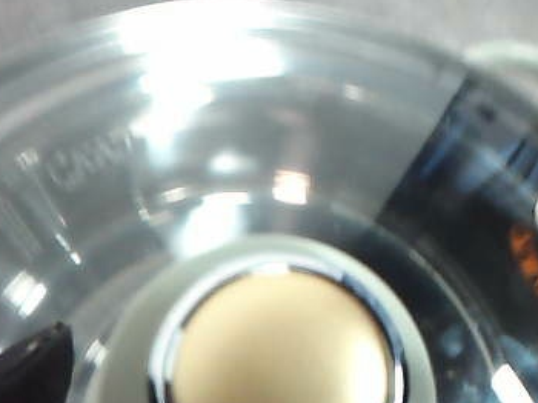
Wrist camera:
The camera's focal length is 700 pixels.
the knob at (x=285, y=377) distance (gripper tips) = 9 millimetres
